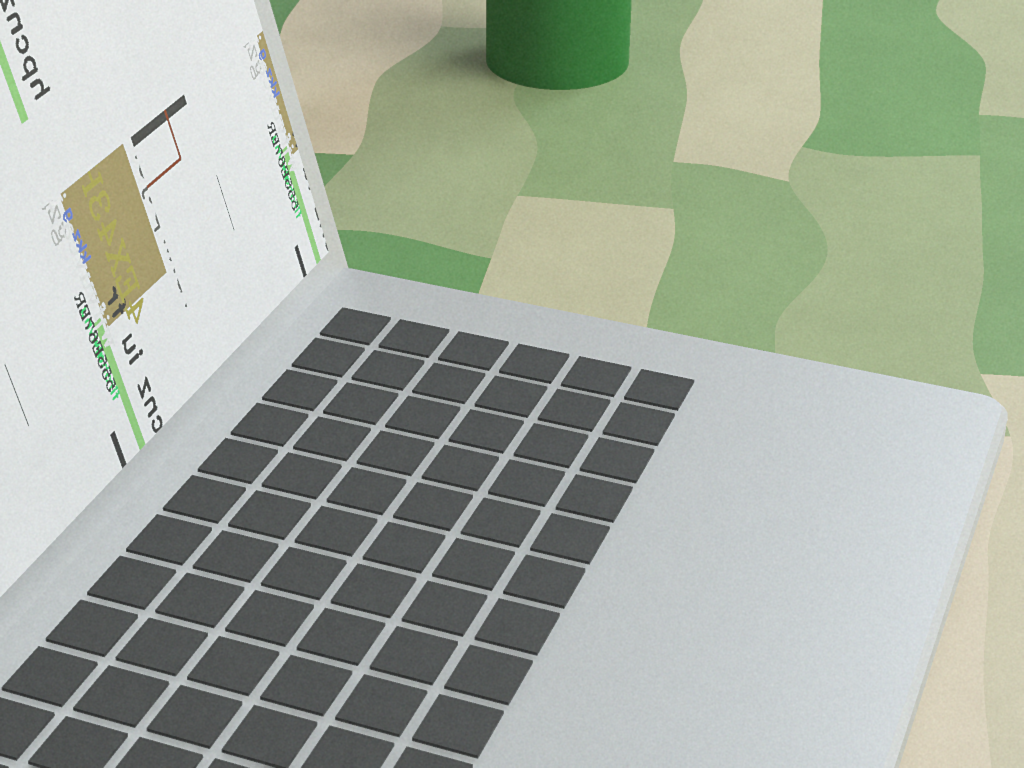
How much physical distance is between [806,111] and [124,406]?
0.335m

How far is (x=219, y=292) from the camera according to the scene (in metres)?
0.581

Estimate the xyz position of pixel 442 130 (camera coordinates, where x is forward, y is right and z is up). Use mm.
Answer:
(758, -26, 93)

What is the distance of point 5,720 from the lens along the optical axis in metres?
0.466

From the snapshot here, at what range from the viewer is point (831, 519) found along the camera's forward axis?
1.758ft

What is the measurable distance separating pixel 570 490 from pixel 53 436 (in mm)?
134

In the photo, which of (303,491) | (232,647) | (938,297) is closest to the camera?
(232,647)

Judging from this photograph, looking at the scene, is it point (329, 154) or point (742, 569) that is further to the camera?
point (329, 154)

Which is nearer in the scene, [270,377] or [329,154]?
[270,377]

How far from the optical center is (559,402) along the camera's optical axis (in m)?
0.580

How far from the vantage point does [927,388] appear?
59.0cm

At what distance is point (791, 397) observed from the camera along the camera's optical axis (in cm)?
58.5

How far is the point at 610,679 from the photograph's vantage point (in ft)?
1.581

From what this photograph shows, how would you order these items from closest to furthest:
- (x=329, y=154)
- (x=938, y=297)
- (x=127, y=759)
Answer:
(x=127, y=759)
(x=938, y=297)
(x=329, y=154)

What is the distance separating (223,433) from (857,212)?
253mm

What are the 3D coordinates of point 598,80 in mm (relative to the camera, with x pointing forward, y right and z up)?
(792, 33, 117)

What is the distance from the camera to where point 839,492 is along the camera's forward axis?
1.792 feet

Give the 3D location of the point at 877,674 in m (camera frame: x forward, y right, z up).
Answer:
(0.484, 0.086, -0.068)

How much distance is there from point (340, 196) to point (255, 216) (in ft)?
0.382

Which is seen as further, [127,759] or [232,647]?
[232,647]

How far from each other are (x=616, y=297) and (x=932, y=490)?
0.476ft

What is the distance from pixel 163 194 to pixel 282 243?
6.2 cm

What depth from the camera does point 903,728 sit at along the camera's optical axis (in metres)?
0.470
